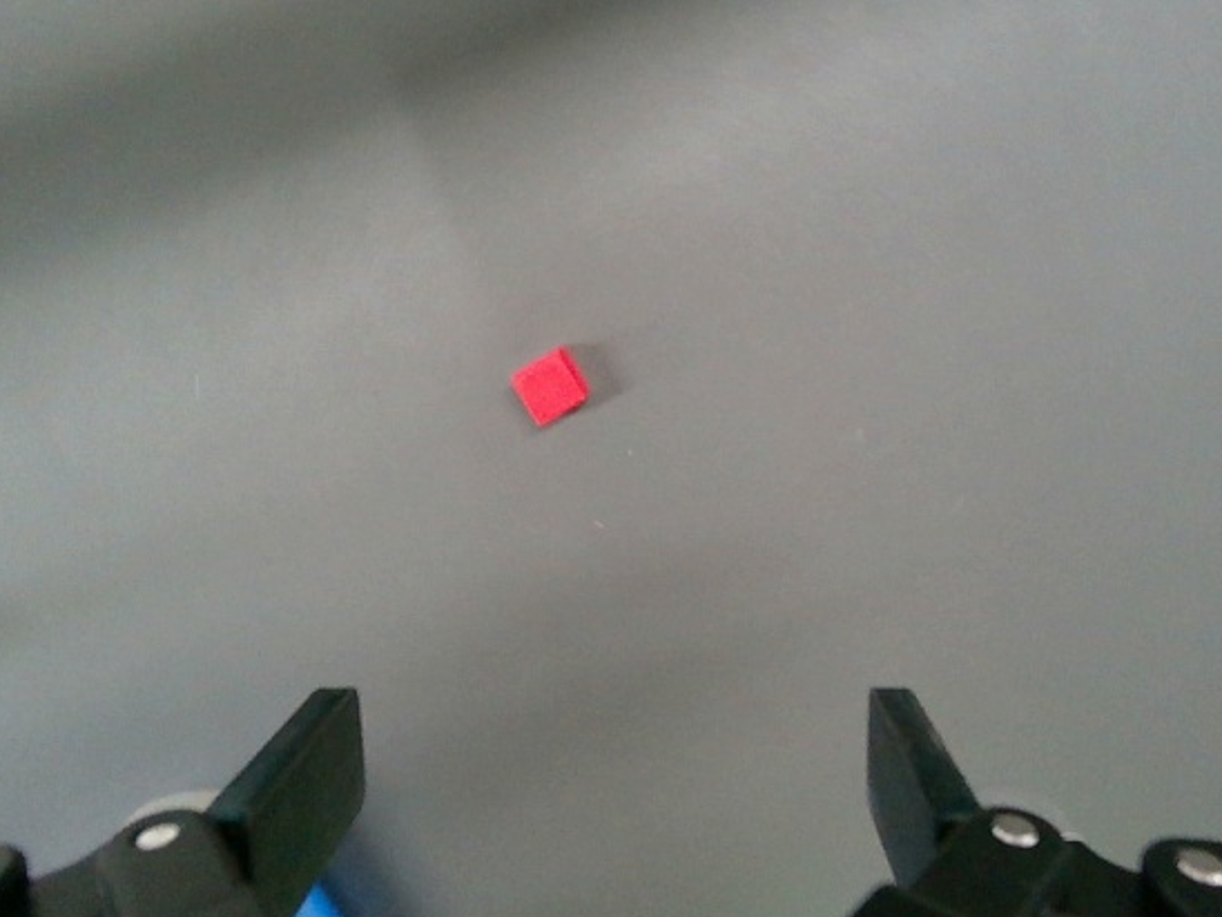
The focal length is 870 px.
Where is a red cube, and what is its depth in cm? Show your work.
Location: (551, 389)
Opposite edges: (522, 403), (578, 372)
Span in pixels = sqrt((578 - 522)**2 + (403 - 372)**2) = 64 px
True span ~ 4.4 cm
Depth = focal length * true span / span in pixels = 870 * 4.4 / 64 = 59.8 cm
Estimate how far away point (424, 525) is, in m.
0.604
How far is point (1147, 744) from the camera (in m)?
0.606
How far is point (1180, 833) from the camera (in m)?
0.610
